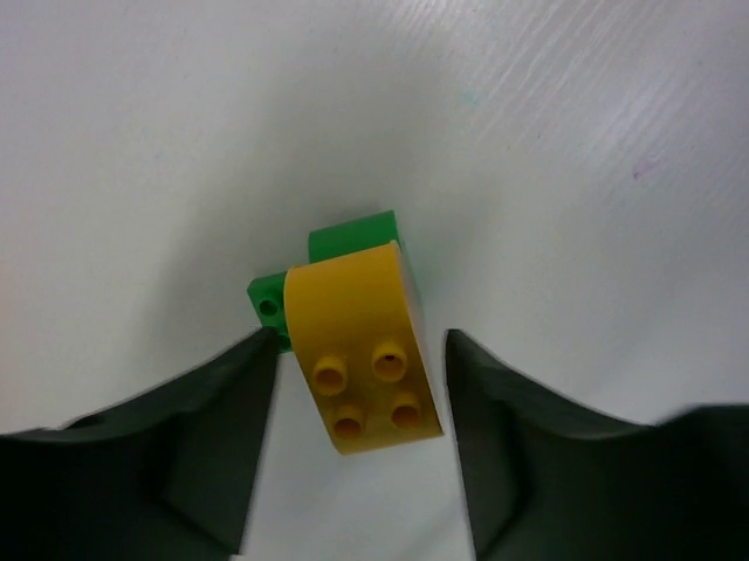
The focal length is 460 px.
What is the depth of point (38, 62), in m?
0.147
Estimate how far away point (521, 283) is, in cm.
18.0
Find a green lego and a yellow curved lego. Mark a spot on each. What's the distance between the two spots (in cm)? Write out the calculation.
Green lego: at (351, 240), depth ≈ 15.2 cm
Yellow curved lego: at (364, 351), depth ≈ 11.6 cm
Gap across the image ≈ 3.2 cm
Depth gap = 15.2 − 11.6 = 3.6 cm
Distance = √(gap across the image² + depth gap²) = √(3.2² + 3.6²) = 4.8 cm
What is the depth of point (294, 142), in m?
0.158
